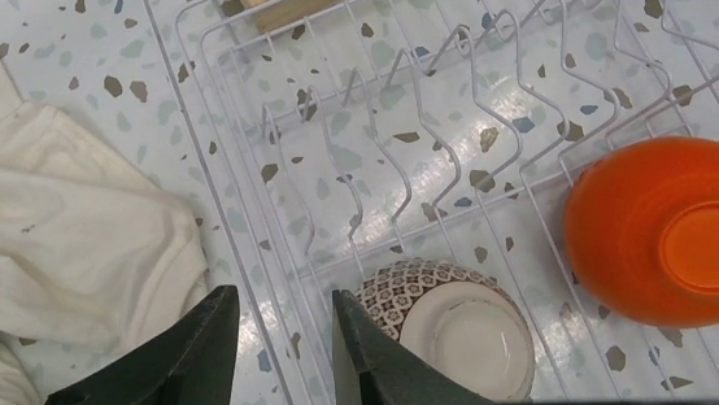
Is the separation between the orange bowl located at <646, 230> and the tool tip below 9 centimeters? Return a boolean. False
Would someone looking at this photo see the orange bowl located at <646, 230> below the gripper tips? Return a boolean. False
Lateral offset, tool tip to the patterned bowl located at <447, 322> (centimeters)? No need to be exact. 8 right
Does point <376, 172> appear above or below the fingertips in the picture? Above
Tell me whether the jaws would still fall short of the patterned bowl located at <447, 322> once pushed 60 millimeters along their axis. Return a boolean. False
